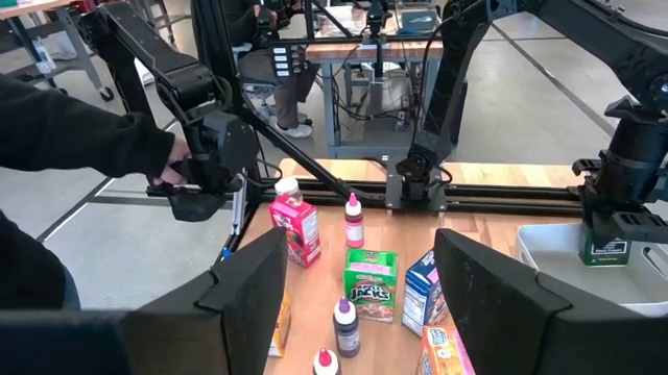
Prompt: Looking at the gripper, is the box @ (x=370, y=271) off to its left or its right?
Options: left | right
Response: right

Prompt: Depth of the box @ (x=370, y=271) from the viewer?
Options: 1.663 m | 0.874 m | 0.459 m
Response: 0.459 m

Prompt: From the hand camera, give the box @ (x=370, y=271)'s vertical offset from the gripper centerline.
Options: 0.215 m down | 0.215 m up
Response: 0.215 m down

